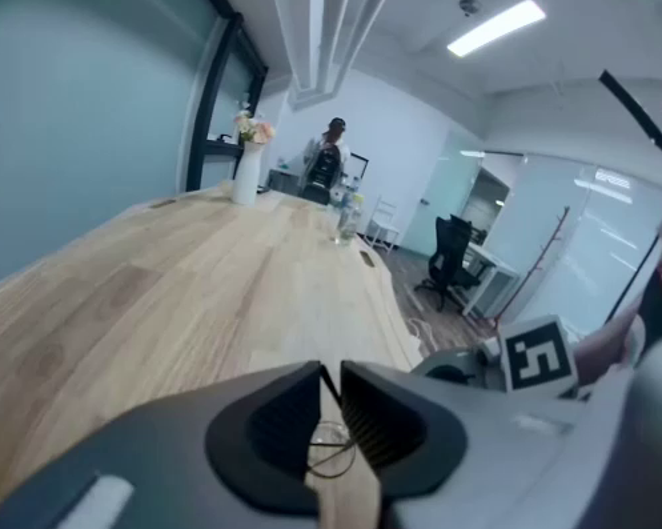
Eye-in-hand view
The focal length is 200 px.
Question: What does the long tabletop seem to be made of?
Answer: Light-coloured wood

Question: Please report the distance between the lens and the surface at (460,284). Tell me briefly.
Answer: Close to 2.18 m.

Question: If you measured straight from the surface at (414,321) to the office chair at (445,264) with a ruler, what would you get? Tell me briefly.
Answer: They're about 0.81 m apart.

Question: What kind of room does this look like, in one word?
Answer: Office

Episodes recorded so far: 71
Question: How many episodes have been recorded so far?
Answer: 71 episodes

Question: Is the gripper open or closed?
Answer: The gripper looks nearly closed, with a narrow gap between its fingers.

